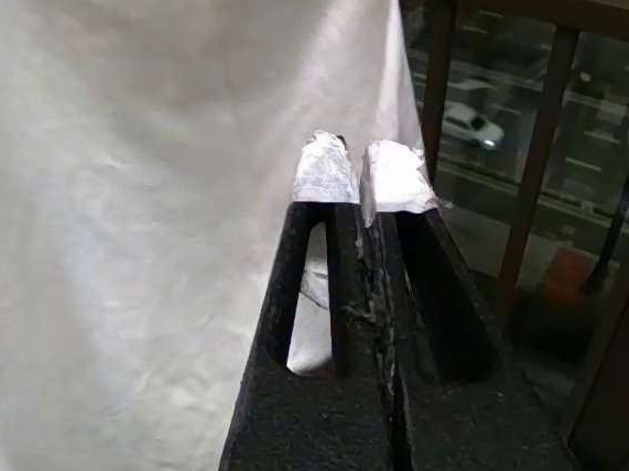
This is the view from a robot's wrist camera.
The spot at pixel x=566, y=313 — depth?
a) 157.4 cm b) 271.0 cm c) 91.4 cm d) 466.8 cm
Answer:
c
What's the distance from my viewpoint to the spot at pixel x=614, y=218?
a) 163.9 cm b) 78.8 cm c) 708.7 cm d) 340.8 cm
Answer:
b
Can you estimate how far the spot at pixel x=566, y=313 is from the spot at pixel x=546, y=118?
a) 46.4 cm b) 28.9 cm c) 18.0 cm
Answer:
b
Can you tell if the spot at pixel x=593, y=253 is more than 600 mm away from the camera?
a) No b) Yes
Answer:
b
